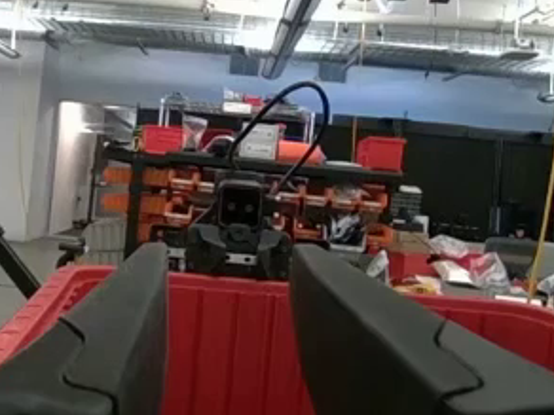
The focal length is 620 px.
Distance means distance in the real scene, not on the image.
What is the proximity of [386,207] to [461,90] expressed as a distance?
322.8cm

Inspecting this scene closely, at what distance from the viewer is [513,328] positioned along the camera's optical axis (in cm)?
57.6

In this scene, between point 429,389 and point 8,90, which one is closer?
point 429,389

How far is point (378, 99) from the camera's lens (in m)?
5.13

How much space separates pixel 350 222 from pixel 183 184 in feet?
2.09

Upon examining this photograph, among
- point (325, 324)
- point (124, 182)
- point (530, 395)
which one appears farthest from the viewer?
point (124, 182)

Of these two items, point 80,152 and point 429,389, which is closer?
point 429,389

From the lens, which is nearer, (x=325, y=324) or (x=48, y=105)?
(x=325, y=324)

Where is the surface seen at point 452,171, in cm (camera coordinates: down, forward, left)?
(-26.7, 461.2, -121.0)

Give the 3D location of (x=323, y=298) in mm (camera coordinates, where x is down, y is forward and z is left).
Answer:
(13, 90, -6)

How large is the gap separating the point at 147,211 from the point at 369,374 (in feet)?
8.36

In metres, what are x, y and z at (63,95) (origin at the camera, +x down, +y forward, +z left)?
(-0.976, 5.092, 1.863)

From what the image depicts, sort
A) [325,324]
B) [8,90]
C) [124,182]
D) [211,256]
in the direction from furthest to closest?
[8,90] > [124,182] > [211,256] > [325,324]

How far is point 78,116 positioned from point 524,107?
12.198ft

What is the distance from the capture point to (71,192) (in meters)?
5.29

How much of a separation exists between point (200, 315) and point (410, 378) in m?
0.45

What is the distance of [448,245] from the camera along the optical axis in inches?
113.13

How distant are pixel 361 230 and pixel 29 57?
12.927ft

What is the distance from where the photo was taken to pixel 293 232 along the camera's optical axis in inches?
92.22

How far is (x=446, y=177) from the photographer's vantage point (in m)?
4.61

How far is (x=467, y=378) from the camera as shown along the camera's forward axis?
66mm

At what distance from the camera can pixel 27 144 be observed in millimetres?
5066

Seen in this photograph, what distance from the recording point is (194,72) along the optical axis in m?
5.25
